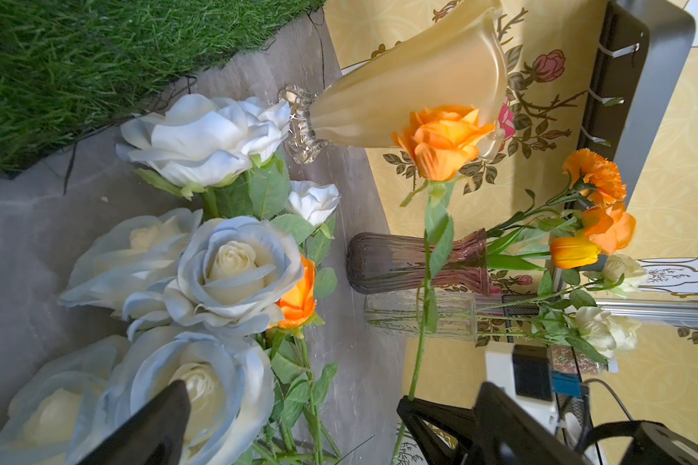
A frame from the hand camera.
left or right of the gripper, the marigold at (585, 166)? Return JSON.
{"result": "right"}
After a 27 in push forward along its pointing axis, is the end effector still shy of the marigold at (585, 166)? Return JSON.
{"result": false}
